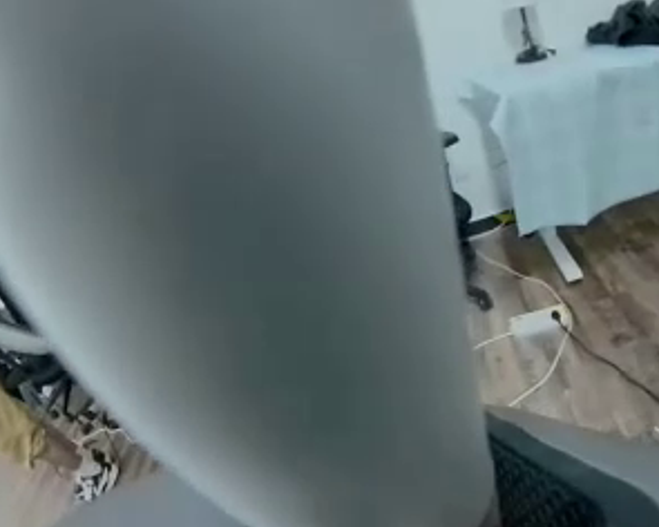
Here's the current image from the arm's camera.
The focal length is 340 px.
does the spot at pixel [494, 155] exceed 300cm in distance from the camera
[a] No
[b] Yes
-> [a]
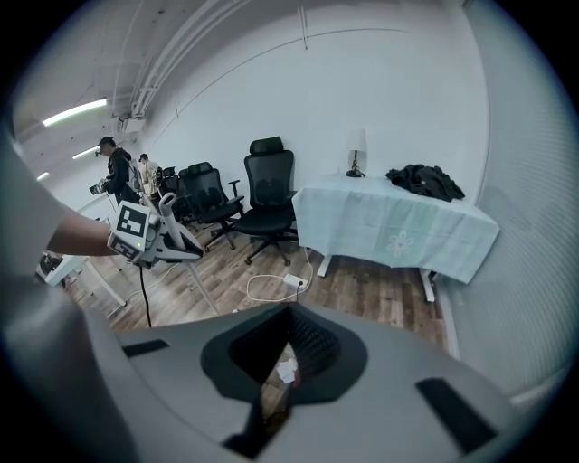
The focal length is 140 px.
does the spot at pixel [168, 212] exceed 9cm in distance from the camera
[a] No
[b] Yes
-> [b]
